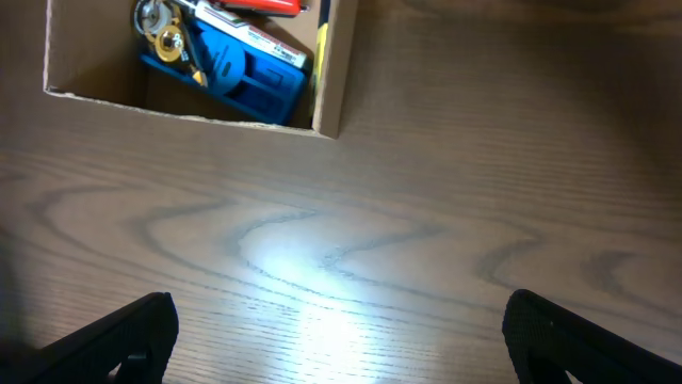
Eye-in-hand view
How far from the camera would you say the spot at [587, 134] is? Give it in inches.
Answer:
Its depth is about 11.4in.
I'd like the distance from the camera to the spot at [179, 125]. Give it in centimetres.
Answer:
32.6cm from the camera.
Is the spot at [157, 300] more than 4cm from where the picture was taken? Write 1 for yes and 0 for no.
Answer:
1
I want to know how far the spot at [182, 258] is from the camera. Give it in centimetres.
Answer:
Around 33.9cm.
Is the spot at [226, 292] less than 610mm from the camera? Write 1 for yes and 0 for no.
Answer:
1
